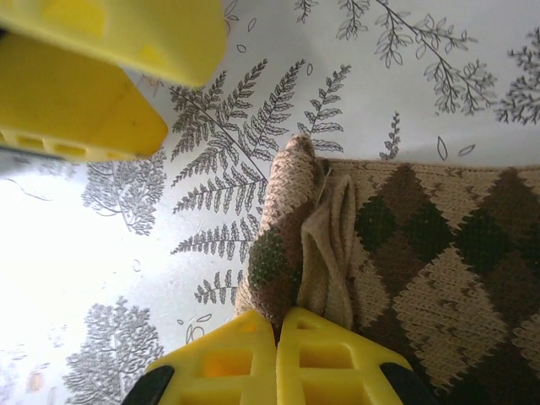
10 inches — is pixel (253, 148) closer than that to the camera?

Yep

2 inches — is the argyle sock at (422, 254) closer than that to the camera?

Nope

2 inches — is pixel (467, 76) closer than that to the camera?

Nope

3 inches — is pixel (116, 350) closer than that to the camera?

Nope

